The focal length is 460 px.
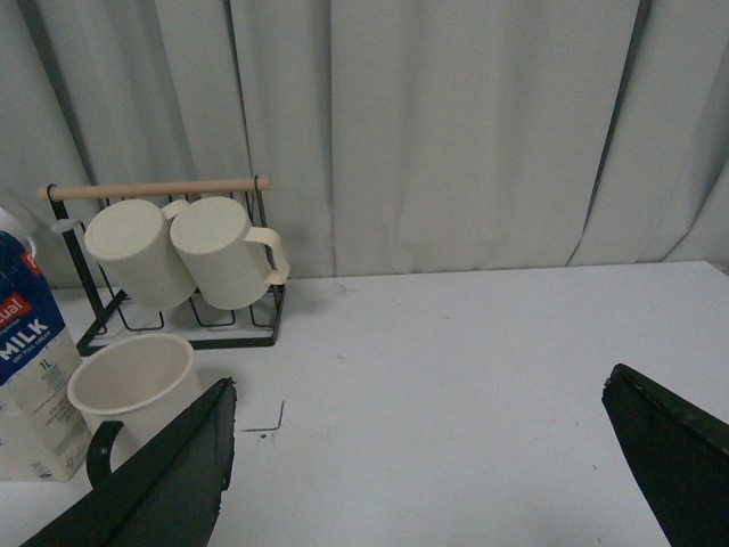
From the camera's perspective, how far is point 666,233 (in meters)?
0.639

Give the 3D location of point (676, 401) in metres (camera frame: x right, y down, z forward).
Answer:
(0.058, 0.023, 0.083)

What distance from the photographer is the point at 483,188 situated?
57.8 cm

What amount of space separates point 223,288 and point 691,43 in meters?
0.553

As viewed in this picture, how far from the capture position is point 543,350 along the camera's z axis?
1.684 feet

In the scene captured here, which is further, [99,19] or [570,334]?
[570,334]

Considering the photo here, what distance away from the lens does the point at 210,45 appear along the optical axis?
0.457m

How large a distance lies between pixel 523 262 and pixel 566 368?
0.213m

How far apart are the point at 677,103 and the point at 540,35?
182 mm

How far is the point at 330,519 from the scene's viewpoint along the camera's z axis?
0.345 meters

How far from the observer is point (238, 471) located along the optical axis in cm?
38.3

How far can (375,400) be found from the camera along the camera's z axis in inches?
17.74

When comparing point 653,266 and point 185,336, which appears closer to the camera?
point 185,336

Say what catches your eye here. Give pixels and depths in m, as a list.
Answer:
- cup (134, 388): 0.414 m
- milk (34, 376): 0.339 m

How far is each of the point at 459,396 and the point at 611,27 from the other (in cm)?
41.1

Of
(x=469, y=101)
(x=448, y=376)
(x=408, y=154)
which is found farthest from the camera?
(x=408, y=154)

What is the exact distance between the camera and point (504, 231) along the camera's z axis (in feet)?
2.044

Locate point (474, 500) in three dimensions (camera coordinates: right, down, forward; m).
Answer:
(0.086, 0.175, 0.356)
